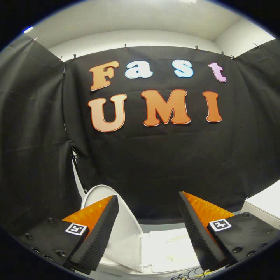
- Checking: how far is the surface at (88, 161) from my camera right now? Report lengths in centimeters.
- Around 116.8 centimeters.
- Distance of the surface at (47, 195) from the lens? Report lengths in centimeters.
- I'd say 67.2 centimeters.
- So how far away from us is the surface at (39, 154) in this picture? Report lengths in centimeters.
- The depth is 70.3 centimeters.
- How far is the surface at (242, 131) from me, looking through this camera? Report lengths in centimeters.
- That's 100.8 centimeters.
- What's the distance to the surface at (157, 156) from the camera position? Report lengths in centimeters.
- Roughly 107.4 centimeters from the viewpoint.
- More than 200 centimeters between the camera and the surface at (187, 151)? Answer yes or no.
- No.
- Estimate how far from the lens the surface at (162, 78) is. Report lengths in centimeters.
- Estimated at 105.0 centimeters.
